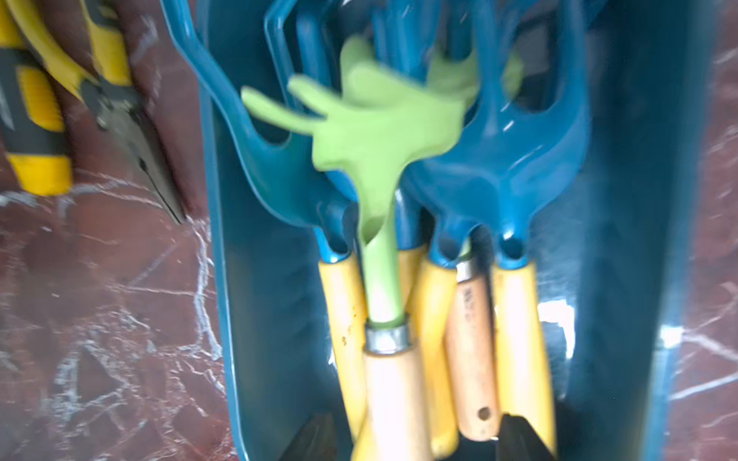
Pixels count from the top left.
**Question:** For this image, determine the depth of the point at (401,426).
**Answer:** 15.0 centimeters

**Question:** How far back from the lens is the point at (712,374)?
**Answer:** 17.4 centimeters

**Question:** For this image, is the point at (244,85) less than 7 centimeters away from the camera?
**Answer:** No

